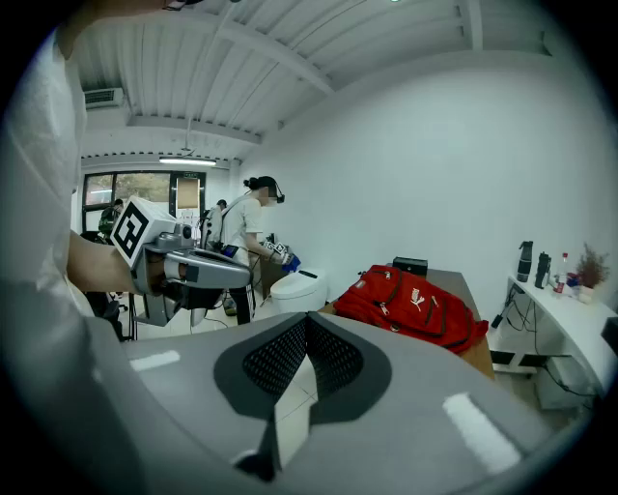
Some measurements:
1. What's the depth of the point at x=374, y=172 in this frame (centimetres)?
112.3 cm
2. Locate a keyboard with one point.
keyboard not found
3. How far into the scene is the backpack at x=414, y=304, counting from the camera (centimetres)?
39.3 cm
